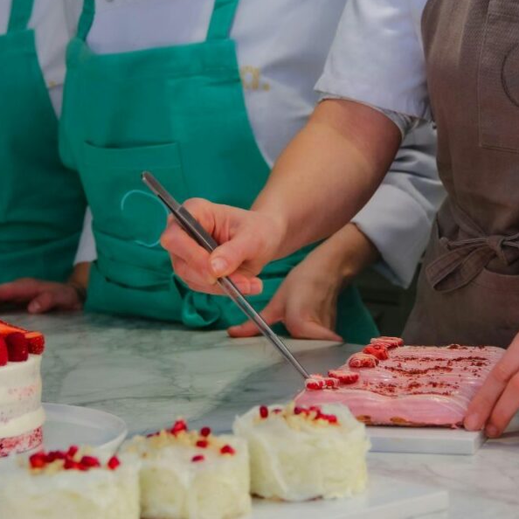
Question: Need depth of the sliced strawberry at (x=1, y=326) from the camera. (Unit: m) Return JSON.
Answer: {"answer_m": 1.69}

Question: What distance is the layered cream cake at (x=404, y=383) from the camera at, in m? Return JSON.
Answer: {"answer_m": 1.68}

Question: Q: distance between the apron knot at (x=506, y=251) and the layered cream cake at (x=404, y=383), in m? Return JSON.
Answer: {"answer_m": 0.28}

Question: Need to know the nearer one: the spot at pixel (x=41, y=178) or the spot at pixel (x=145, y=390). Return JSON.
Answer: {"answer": "spot at pixel (x=145, y=390)"}

